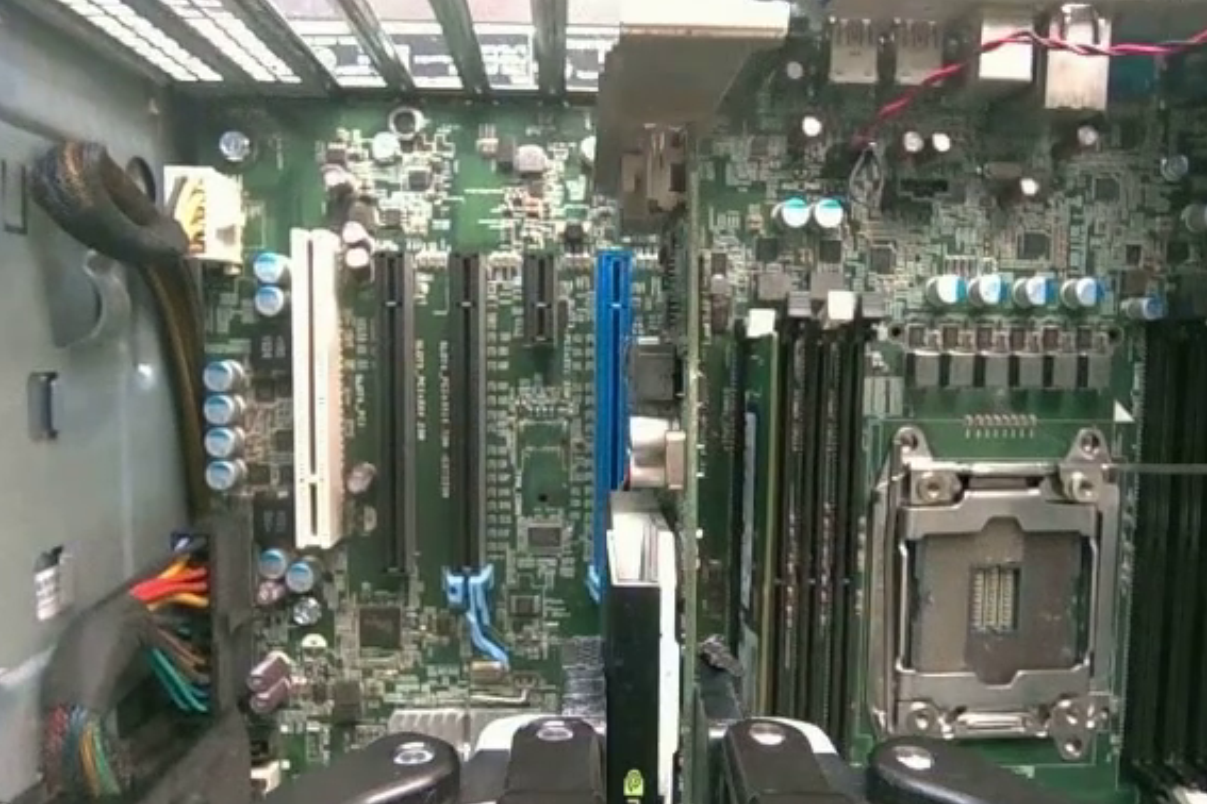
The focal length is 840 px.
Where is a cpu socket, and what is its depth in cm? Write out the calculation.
Location: (993, 592)
Endpoints: (988, 736), (997, 462)
Size in pixels = sqrt((997 - 988)^2 + (736 - 462)^2) = 274 px
Actual size: about 8.4 cm
Depth = focal length * actual size / size in pixels = 840 * 8.4 / 274 = 25.8 cm
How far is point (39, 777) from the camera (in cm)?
17.2
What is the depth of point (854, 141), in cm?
22.4
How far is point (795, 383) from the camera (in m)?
0.240
